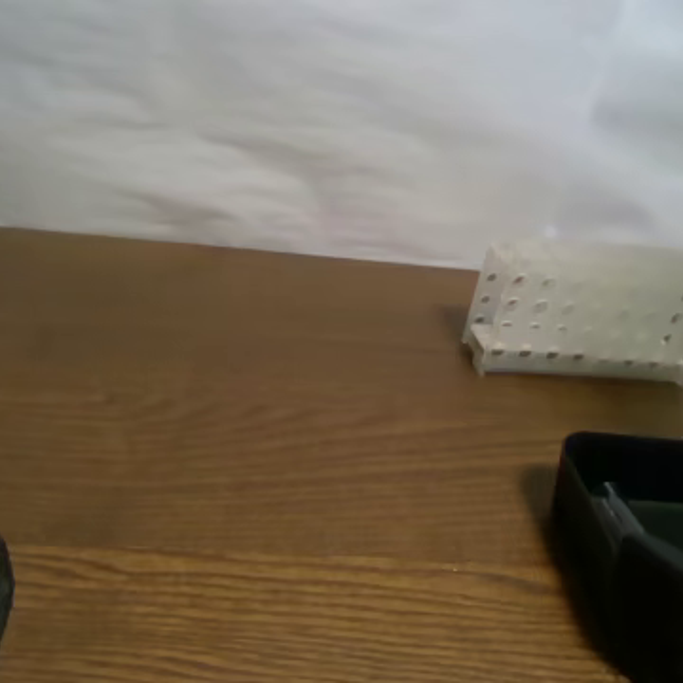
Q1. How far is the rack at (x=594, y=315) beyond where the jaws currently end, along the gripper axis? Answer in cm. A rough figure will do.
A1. Approx. 36 centimetres.

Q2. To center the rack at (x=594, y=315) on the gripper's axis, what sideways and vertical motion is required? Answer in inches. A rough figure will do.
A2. Right by 8 inches / down by 4 inches.

